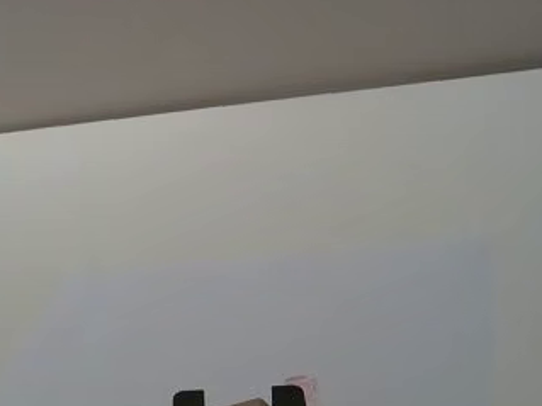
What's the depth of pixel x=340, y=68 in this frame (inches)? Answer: 18.9
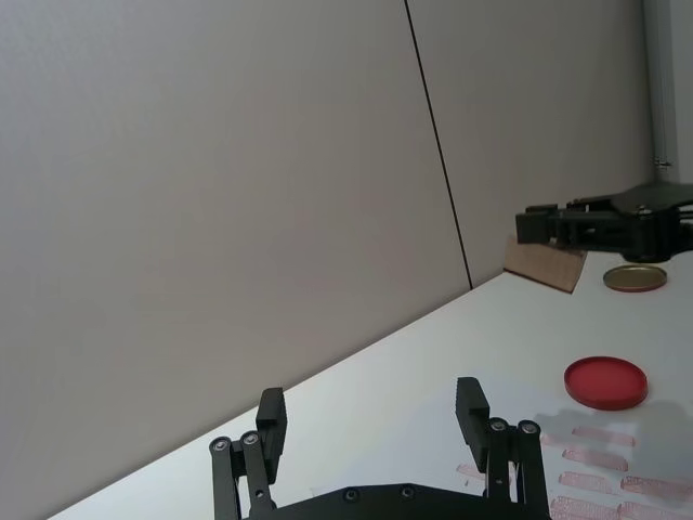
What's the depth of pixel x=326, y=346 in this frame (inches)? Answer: 21.8
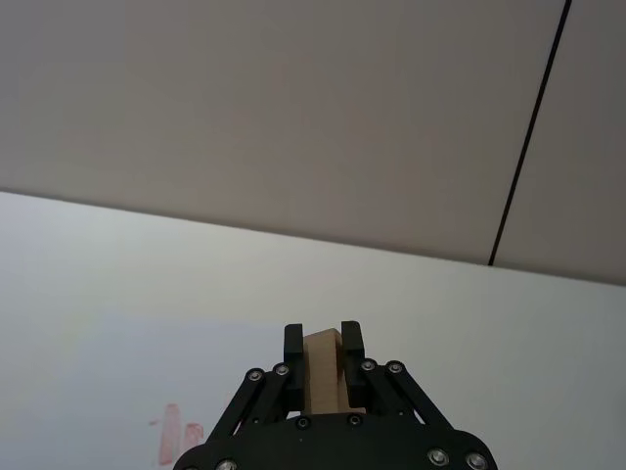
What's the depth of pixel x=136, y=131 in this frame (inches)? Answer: 18.7
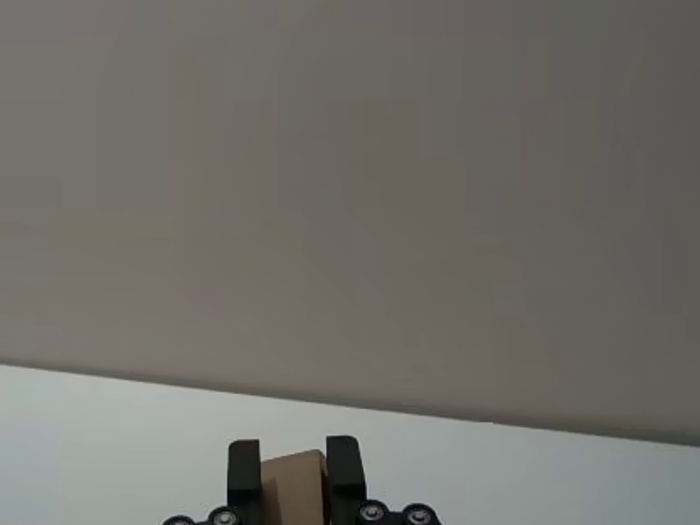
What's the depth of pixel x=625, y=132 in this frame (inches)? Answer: 16.2
